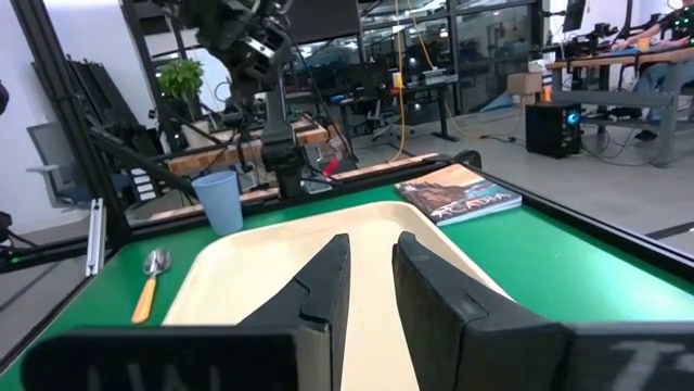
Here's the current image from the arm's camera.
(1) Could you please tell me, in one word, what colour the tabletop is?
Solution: Green
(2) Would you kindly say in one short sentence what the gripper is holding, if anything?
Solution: The gripper isn't holding anything.
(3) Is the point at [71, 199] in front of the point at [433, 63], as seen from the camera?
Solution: Yes
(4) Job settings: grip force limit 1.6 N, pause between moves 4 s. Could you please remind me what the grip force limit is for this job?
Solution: It is 1.6 N.
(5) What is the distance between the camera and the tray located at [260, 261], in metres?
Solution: Roughly 0.53 m
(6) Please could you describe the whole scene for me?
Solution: A dark gripper points over a table with a cream tray on it, and a blue cup, a book and a utensil with an orange handle lie around the tray. Behind the table there is a robot arm, and further back is a workshop-like room with desks, cables, a plant and a computer.
